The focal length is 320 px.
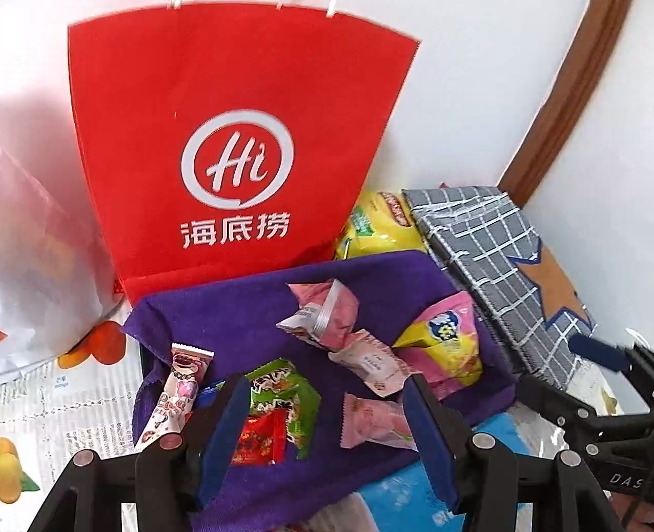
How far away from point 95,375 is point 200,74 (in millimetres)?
258

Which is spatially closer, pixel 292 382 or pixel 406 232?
pixel 292 382

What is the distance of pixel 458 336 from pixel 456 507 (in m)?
0.23

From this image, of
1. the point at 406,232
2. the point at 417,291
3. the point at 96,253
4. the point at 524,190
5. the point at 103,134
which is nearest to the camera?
the point at 103,134

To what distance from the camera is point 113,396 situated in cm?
21.0

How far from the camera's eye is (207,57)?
0.14 metres

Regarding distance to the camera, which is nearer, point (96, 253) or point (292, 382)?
point (292, 382)

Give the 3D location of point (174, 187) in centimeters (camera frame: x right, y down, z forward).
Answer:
(-10.9, -5.9, 20.4)

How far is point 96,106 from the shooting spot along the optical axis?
130 millimetres

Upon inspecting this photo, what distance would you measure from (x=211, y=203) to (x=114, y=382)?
7.08 inches

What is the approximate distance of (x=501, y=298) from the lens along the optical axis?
0.32 metres

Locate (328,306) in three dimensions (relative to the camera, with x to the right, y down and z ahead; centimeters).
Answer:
(0.2, 3.4, 26.4)

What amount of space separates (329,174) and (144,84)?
0.16 meters

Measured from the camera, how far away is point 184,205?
21.9 centimetres

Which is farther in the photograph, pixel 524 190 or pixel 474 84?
pixel 524 190

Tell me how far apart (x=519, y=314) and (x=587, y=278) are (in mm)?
295

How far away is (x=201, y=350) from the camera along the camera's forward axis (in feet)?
0.84

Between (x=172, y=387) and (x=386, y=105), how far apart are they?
26.0cm

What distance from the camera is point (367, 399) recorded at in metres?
0.24

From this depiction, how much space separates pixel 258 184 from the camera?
233 millimetres

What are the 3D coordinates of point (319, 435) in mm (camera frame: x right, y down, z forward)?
(-6, 136, 228)

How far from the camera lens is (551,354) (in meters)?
0.32

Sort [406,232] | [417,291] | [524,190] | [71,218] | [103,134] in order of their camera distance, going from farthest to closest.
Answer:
[524,190] → [406,232] → [417,291] → [71,218] → [103,134]
